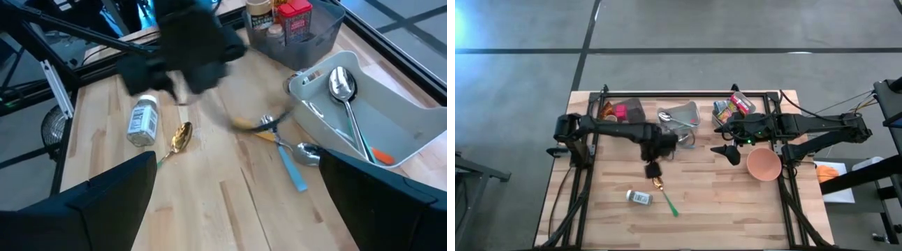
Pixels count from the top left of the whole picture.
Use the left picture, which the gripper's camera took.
**Check whether the blue-handled utensil seen at (291, 169) sits less than 8.5 in away from the jaw tips.**
No.

